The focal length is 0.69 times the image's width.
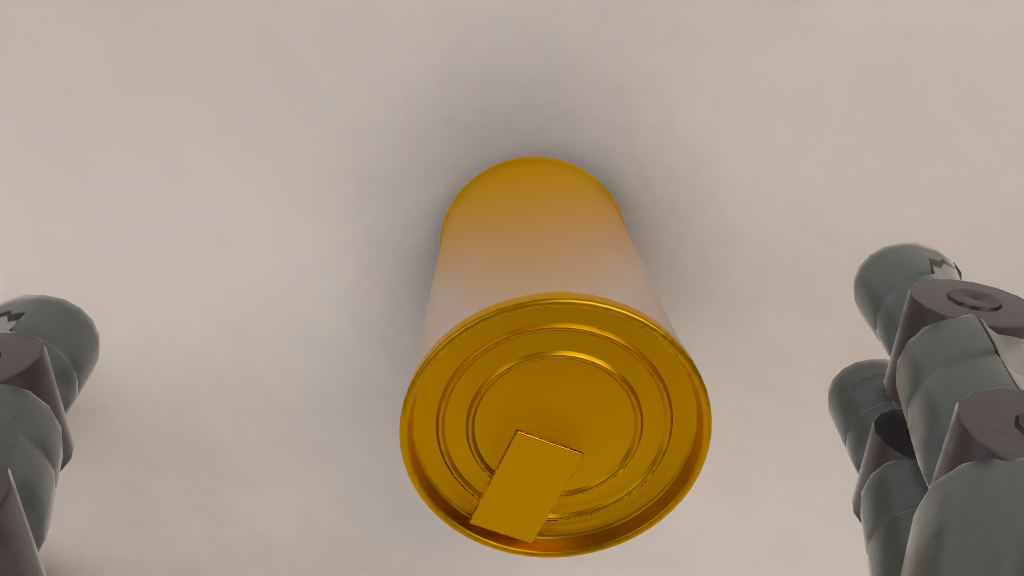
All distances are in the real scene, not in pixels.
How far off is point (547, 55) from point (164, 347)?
0.15 metres

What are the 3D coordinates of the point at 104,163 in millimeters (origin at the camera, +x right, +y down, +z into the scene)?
(-120, -37, 210)

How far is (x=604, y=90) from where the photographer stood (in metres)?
0.20

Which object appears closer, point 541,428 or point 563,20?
point 541,428

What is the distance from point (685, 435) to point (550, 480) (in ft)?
0.09

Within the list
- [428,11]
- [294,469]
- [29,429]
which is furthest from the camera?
[294,469]

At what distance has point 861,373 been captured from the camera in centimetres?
12.8

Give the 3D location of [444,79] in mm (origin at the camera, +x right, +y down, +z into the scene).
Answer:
(-19, -59, 201)

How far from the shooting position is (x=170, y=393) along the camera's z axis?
0.24 metres

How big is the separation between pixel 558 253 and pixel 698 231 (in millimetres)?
95

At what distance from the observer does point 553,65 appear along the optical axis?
200 mm

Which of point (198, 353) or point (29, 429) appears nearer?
point (29, 429)

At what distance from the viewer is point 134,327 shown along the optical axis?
0.23 metres

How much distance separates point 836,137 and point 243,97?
17.2 centimetres

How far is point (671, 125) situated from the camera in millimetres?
208

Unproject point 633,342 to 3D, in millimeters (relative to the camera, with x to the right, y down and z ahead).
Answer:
(22, 10, 128)

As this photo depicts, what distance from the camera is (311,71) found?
0.656ft

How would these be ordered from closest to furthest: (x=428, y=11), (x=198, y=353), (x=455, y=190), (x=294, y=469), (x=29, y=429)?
(x=29, y=429) < (x=428, y=11) < (x=455, y=190) < (x=198, y=353) < (x=294, y=469)

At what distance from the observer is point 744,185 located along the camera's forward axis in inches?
8.48

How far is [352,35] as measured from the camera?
196mm

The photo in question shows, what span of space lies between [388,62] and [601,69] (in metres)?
0.06

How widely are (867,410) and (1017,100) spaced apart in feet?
0.47

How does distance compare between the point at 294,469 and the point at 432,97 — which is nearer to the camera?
the point at 432,97
